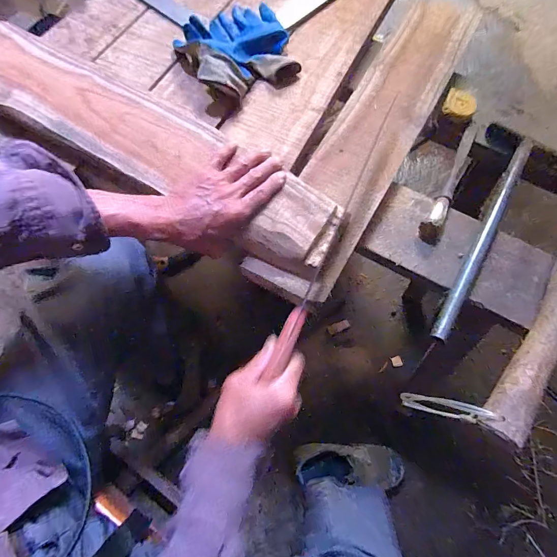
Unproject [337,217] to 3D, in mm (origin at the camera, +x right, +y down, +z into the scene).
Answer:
(78, -81, 447)

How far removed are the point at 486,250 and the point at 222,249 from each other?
377 mm

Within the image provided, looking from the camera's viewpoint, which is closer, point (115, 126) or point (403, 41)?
point (115, 126)

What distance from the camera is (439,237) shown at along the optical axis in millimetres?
502

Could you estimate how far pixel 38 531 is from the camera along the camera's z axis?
34.1 centimetres

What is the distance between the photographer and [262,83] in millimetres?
566

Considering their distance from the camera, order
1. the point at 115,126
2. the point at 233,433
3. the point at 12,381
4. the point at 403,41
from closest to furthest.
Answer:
the point at 233,433 < the point at 12,381 < the point at 115,126 < the point at 403,41

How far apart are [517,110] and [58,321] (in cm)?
82.7

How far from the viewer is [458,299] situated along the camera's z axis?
1.462ft

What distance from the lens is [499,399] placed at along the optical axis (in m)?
0.382

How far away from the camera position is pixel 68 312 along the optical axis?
466 mm

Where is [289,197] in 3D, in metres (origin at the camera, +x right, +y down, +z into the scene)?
(0.015, -0.107, 0.444)

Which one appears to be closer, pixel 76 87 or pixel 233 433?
pixel 233 433

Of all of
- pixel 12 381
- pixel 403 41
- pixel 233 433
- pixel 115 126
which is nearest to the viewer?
pixel 233 433

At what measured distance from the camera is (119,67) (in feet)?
1.883

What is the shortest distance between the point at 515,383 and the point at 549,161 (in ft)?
1.336

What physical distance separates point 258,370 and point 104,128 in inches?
15.82

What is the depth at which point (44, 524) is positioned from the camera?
0.350 m

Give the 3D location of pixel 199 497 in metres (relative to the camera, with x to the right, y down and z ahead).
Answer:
(-0.076, 0.210, 0.321)

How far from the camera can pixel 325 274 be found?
1.442ft

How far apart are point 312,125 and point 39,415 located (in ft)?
1.836

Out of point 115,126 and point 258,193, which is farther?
point 115,126

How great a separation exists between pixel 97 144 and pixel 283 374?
40.3cm
